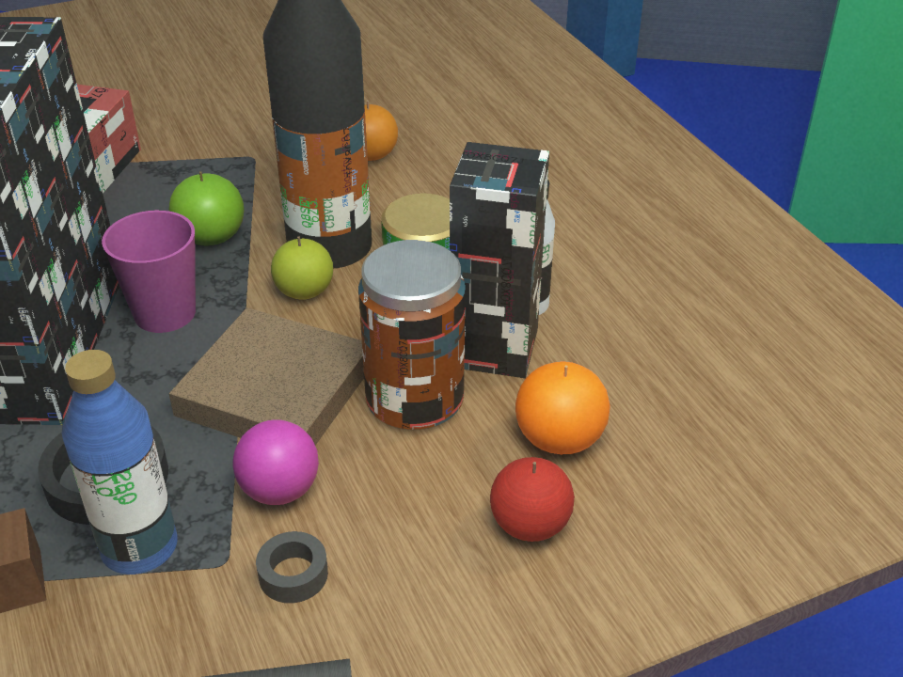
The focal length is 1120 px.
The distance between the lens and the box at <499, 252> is 92.3 centimetres.
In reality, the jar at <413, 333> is 8.3 centimetres wide.
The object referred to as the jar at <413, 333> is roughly 16.0 centimetres long.
